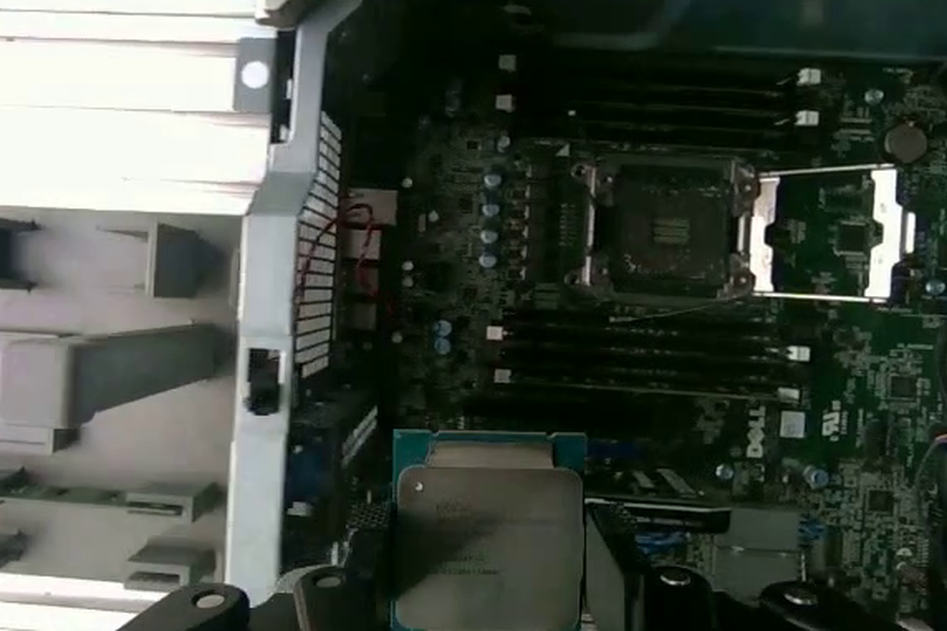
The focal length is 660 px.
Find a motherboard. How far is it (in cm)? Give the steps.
Pixel: (681, 260)
Edge pixels: (354, 288), (934, 345)
Size in the image = √((934 - 354)² + (345 - 288)²) = 583 px
True size ≈ 29.7 cm
Distance from the camera = focal length × true size / size in the image = 660 × 29.7 / 583 = 33.6 cm
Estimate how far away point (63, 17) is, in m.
0.376
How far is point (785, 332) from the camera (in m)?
0.332
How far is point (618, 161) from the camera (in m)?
0.340
